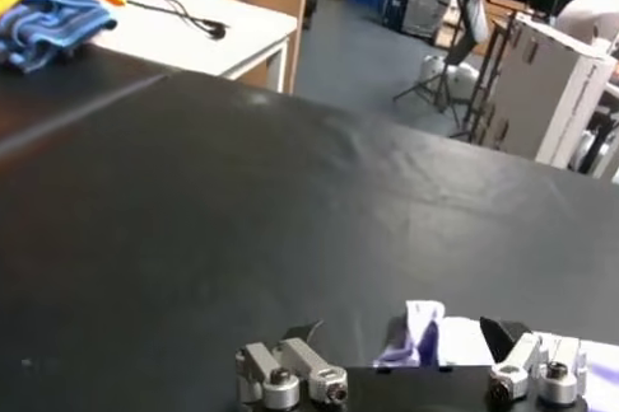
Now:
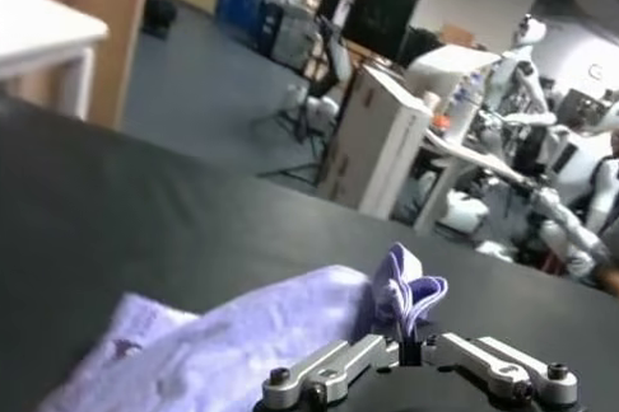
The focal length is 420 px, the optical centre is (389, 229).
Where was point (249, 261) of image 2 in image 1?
[506, 226]
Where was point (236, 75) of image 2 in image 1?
[373, 53]
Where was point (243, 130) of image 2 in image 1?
[388, 105]
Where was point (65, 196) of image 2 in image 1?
[339, 170]
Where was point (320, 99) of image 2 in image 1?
[458, 66]
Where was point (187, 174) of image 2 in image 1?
[418, 144]
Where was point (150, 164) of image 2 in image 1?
[386, 137]
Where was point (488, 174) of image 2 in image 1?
out of view
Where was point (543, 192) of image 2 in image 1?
out of view
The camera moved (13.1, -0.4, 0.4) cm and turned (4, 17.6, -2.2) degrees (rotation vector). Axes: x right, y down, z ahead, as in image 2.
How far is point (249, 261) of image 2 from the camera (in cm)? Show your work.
Match in image 1: (506, 226)
Lens distortion: small
Without the rotation = (506, 226) rotated by (-4, -17.6, 2.2) degrees = (374, 257)
Disparity in x = 374 - 249 = 125 px
Pixels from centre = 374 - 389 = -15 px
Depth = (focal length * move right - pixels from centre * move ahead) / disparity = (420 * 13.1 - (-15) * 0.4) / 125 = (5502 - (-6)) / 125 = 5508 / 125 = 44.1 cm
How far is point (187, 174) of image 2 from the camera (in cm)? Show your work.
Match in image 1: (418, 144)
Lens distortion: small
Without the rotation = (418, 144) rotated by (-4, -17.6, 2.2) degrees = (290, 171)
Disparity in x = 290 - 187 = 103 px
Pixels from centre = 290 - 389 = -99 px
Depth = (focal length * move right - pixels from centre * move ahead) / disparity = (420 * 13.1 - (-99) * 0.4) / 103 = (5502 - (-39.6)) / 103 = 5541.6 / 103 = 53.8 cm
